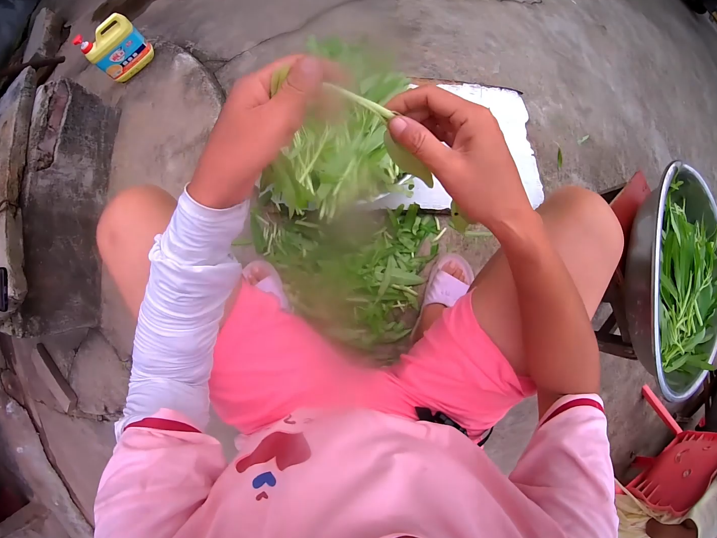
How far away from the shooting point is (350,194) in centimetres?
49.3

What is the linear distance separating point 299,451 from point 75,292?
2.143 ft

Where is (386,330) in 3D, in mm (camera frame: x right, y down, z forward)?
(61, 131, 650)

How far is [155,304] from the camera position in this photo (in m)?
0.212

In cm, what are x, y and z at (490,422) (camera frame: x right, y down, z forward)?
(18.7, 21.2, 36.4)

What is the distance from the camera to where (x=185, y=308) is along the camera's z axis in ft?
0.697

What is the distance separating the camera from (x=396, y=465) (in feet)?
0.749

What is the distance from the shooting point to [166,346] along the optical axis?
0.218m

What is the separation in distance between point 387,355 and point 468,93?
63.8 cm

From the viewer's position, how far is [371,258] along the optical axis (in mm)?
616

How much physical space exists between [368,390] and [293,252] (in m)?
0.343

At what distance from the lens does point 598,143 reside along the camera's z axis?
63.4cm

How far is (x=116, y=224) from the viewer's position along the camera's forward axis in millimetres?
237

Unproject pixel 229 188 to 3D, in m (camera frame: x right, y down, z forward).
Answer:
(-0.084, -0.053, 0.186)

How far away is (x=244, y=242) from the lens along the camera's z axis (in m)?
0.635
